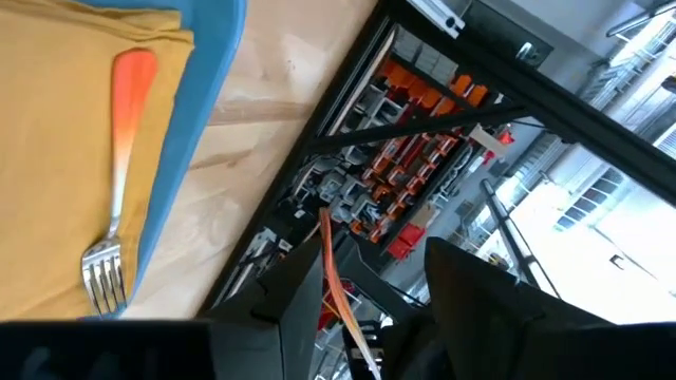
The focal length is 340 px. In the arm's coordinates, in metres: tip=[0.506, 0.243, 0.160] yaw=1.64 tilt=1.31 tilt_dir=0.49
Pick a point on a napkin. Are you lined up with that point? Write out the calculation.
Napkin: pixel (64, 38)
Where the gripper would land if lowered straight down: (22, 18)
Offset right in the image ≈ 0.003 m
Offset up in the image ≈ -0.016 m
Image right, in the arm's axes = (cos(yaw), sin(yaw)) = (cos(1.64), sin(1.64)) = (-0.069, 0.998)
Image up, in the arm's axes = (-sin(yaw), cos(yaw)) = (-0.998, -0.069)
Move = offset right * image right + offset up * image up = 0.003 * (-0.069, 0.998) + (-0.016) * (-0.998, -0.069) = (0.016, 0.004) m
Goal = tip + move = (0.506, 0.243) + (0.016, 0.004) = (0.522, 0.247) m
Distance to move = sqrt(0.016^2 + 0.004^2) = 0.016 m
Lined up (within 0.02 m)? 0.016 < 0.02, so yes
